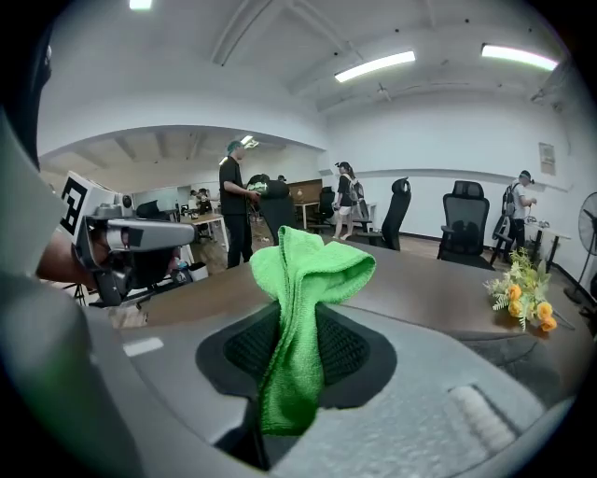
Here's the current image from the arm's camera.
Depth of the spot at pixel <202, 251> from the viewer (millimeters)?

2870 millimeters

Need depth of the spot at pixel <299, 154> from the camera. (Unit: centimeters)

406.6 centimeters

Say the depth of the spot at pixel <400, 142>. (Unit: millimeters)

2208 millimeters

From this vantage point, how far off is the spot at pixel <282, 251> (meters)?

0.108 meters

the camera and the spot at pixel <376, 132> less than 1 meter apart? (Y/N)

N

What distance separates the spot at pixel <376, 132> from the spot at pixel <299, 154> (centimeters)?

232.7 centimeters

